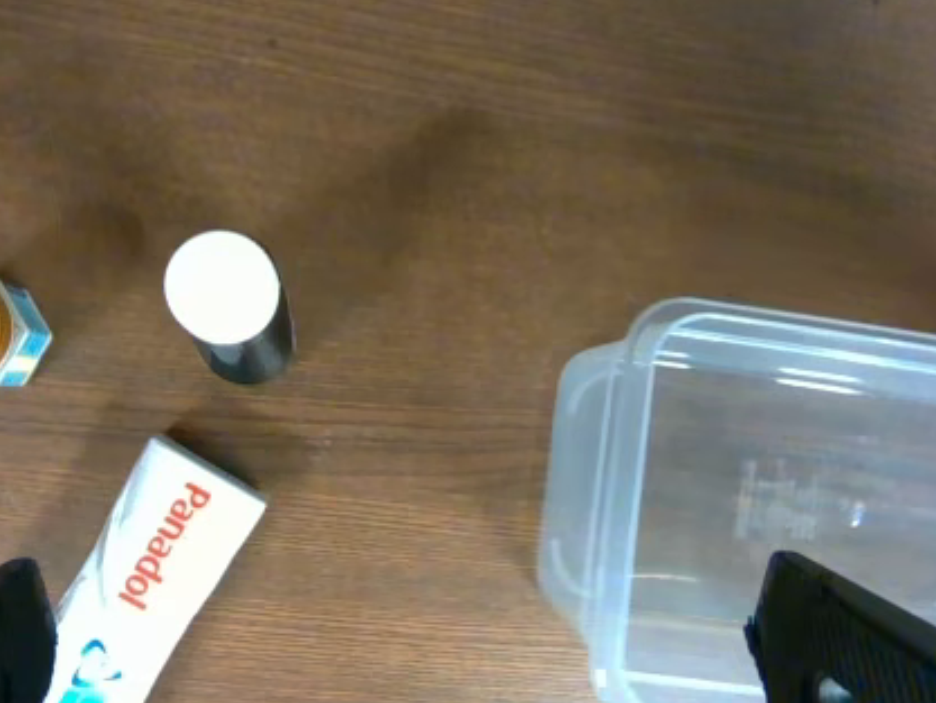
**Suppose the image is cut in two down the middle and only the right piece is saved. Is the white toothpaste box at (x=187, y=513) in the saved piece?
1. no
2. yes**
1. no

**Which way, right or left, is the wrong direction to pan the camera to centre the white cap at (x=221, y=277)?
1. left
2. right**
2. right

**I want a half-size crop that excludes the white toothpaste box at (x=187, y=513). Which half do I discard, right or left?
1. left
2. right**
1. left

